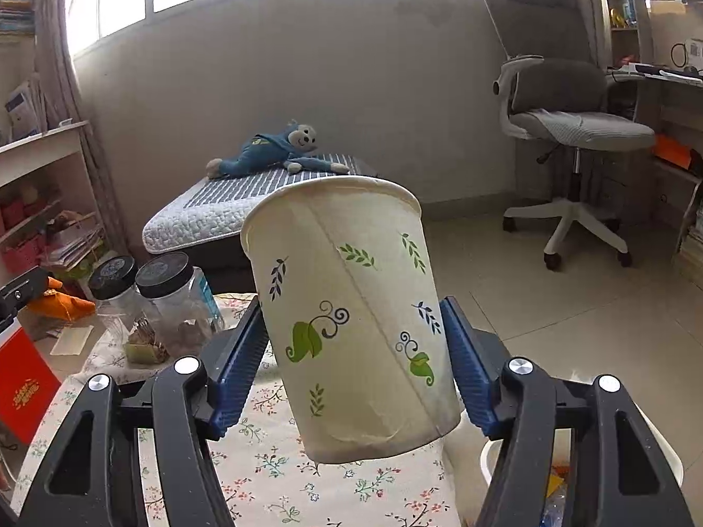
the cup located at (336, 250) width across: 0.052 metres
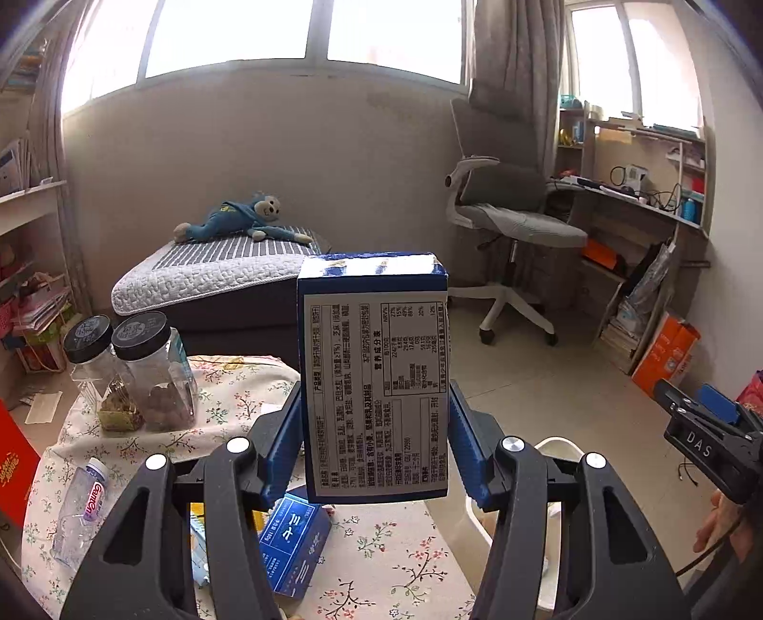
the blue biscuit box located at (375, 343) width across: 0.053 metres
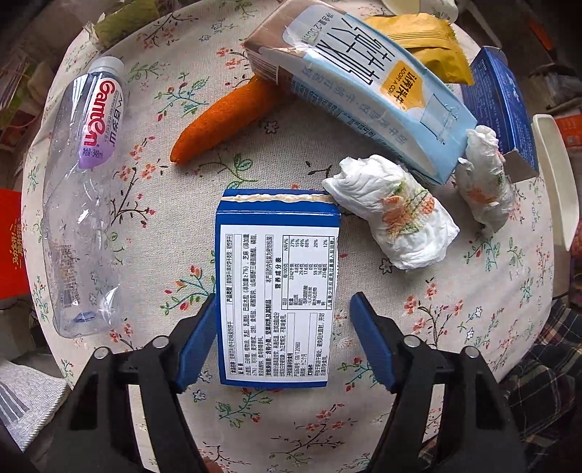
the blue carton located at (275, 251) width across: 0.054 metres
